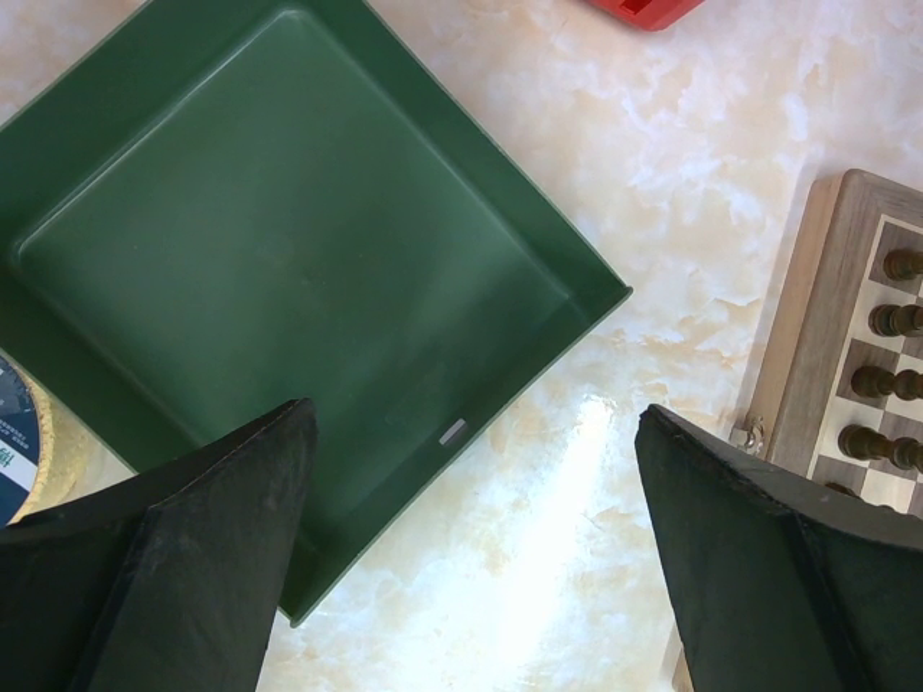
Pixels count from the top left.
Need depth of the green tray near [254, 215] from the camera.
10.2 inches
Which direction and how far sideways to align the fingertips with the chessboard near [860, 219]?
Right by 7.7 inches
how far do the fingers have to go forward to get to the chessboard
5.9 inches
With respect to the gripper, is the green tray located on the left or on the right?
Left
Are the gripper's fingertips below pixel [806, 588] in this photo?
No
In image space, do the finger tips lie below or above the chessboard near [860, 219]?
Below
